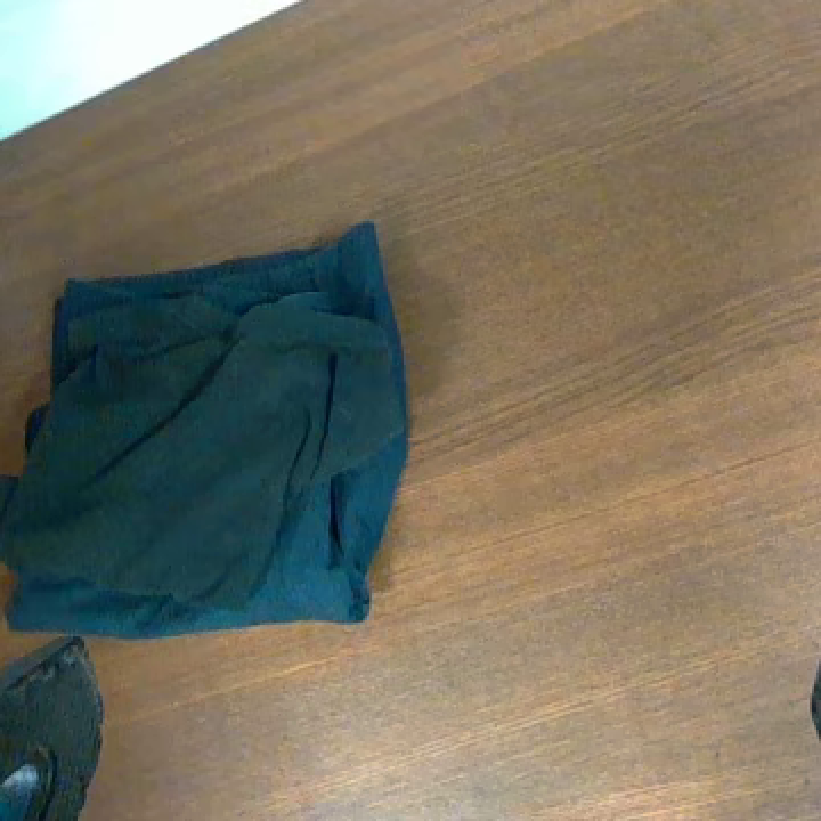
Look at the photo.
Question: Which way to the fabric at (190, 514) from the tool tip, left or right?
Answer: left

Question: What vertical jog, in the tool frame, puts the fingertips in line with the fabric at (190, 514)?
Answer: down by 18.1 cm

